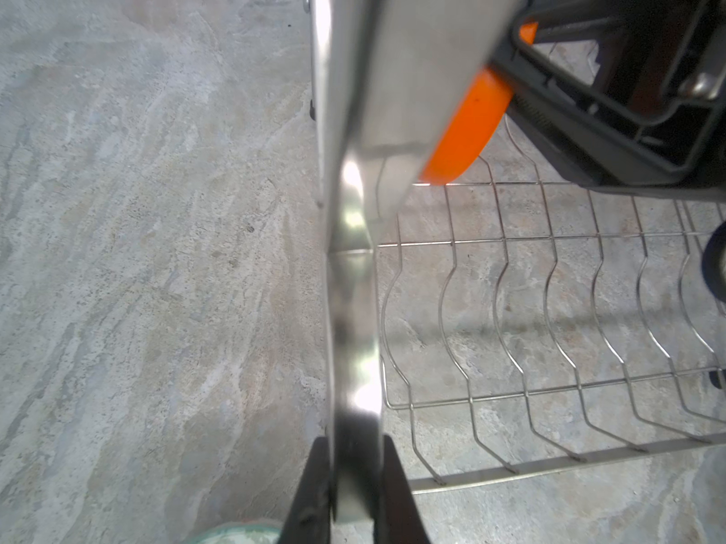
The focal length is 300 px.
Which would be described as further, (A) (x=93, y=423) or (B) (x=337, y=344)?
(A) (x=93, y=423)

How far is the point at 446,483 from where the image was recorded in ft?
0.661

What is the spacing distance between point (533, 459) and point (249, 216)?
0.850ft

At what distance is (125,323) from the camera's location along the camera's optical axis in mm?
191

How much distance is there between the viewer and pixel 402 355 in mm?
217

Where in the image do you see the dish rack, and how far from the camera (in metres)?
(468,399), 0.218 metres

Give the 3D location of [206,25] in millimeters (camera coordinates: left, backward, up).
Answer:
(133, -256, 195)

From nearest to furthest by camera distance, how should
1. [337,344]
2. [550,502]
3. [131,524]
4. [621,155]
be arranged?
[337,344]
[621,155]
[131,524]
[550,502]

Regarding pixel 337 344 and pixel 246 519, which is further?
pixel 246 519

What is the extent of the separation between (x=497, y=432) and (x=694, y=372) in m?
0.177

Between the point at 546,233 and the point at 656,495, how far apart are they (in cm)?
19.3

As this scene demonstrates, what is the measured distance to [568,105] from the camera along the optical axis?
0.361ft

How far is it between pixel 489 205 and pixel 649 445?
20.5cm

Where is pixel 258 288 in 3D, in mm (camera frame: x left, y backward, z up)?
(74, -211, -11)

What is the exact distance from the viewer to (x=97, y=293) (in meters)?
0.193

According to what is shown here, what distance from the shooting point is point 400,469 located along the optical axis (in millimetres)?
78

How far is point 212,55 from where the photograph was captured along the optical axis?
250 millimetres

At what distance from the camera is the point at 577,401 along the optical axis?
23.2 centimetres
